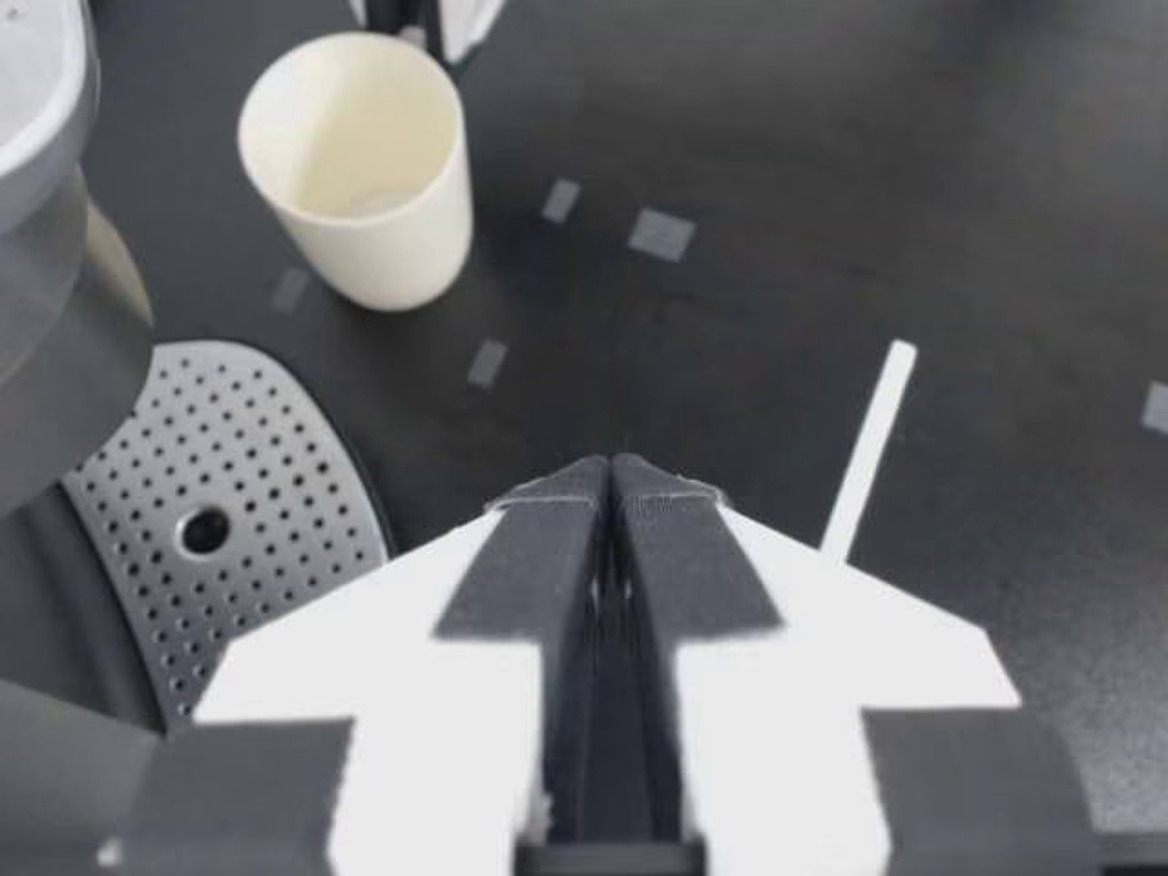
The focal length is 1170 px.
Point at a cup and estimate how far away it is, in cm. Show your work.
Location: (351, 123)
Endpoints: (292, 49), (456, 278)
Size in the image = √((456 − 292)² + (278 − 49)²) = 282 px
Physical size ≈ 10.2 cm
Distance = focal length × physical size / size in the image = 1170 × 10.2 / 282 = 42.3 cm
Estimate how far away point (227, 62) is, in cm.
50.7
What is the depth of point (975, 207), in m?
0.48
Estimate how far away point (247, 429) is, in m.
0.41
